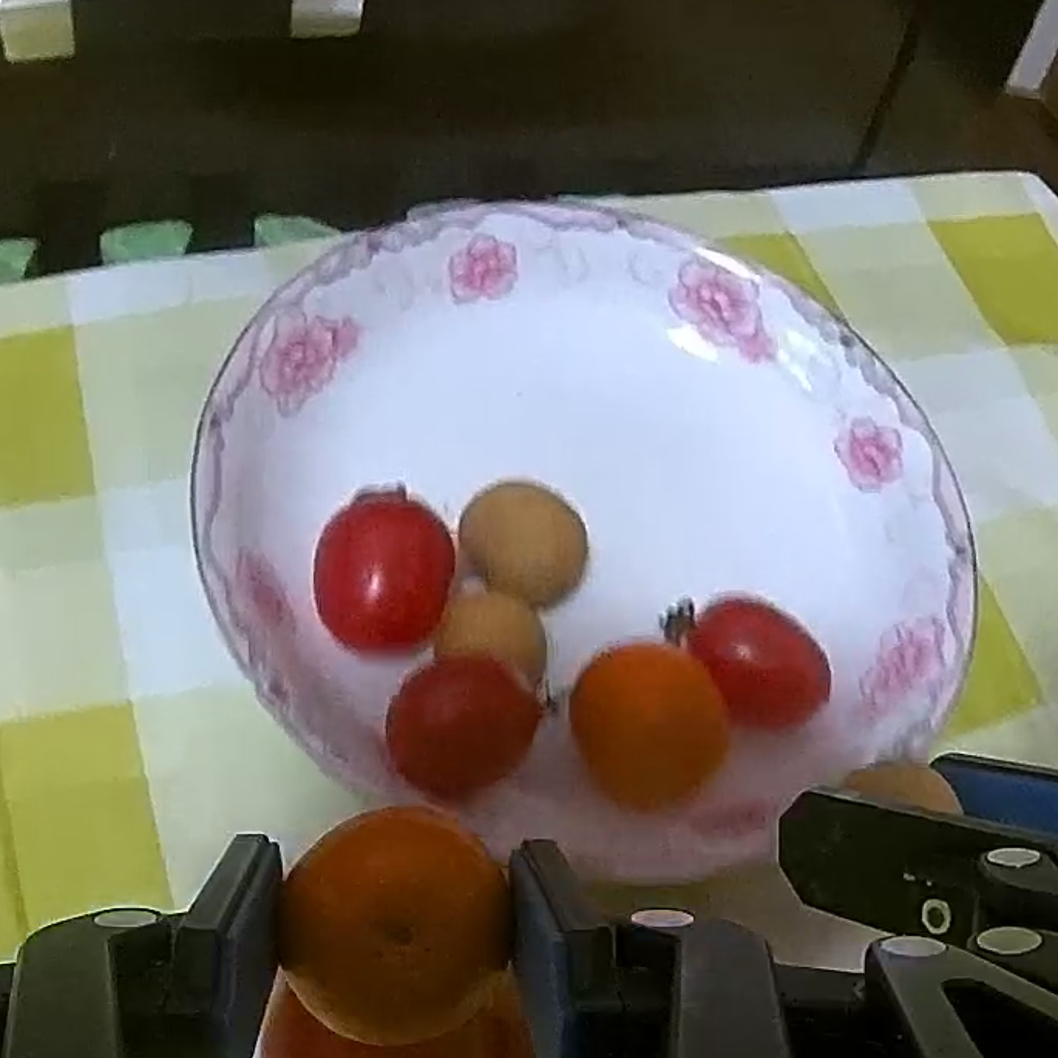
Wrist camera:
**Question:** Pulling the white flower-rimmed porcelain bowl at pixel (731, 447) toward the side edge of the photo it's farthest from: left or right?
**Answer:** Left.

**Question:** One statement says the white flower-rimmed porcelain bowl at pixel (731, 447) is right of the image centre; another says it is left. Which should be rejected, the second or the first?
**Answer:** The second.

